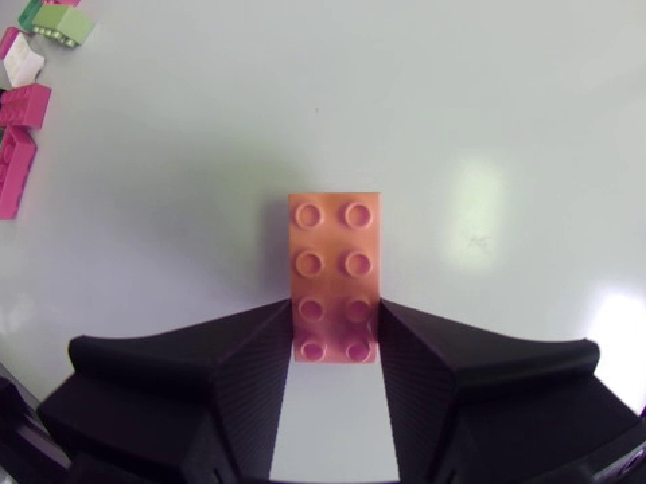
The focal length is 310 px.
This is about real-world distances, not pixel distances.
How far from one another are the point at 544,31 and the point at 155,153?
24.3cm

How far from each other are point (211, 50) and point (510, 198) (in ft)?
0.568

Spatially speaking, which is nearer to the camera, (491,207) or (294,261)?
(294,261)

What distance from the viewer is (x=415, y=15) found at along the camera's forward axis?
0.409 ft

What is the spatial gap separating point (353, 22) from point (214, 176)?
0.105 meters

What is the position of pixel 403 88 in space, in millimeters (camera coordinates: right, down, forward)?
(38, -73, 130)

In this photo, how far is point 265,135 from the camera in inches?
5.30

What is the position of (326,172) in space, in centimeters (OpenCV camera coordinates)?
(0.1, -3.1, 13.5)

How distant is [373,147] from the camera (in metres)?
0.133

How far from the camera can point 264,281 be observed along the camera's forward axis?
0.141 metres

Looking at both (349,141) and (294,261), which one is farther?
(349,141)

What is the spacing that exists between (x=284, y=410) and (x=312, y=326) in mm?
73

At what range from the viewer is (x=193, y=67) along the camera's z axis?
0.434 feet

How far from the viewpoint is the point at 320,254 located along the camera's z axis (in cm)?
10.8

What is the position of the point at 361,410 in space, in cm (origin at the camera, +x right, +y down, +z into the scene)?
(1.9, 9.0, 14.5)

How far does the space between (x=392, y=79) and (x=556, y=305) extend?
6.05 inches

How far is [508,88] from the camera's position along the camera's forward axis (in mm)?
126

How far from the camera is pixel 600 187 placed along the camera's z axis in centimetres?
12.8

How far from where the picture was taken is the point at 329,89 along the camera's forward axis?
0.131 metres

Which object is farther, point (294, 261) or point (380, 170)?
point (380, 170)

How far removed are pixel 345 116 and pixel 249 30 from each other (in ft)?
0.237
